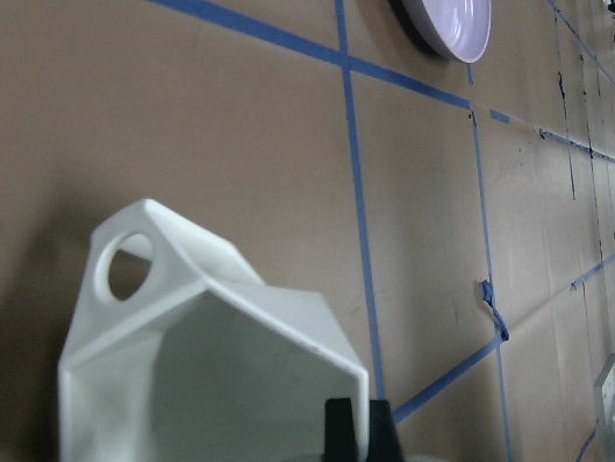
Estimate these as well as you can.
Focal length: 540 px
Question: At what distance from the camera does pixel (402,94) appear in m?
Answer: about 0.412 m

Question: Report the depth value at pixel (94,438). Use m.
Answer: about 0.159 m

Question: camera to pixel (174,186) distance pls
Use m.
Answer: about 0.228 m

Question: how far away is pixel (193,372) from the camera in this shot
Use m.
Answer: about 0.185 m

